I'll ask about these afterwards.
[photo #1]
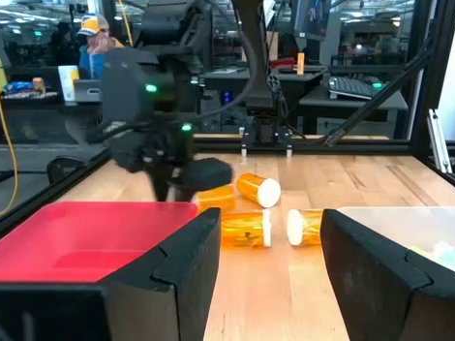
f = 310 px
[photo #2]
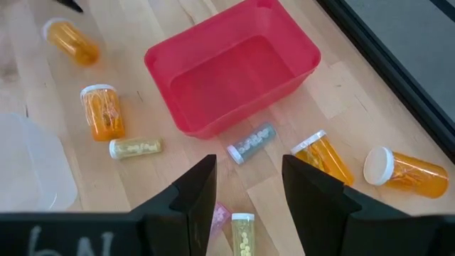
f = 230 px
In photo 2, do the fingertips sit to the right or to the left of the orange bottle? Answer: right
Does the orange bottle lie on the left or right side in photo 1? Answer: right
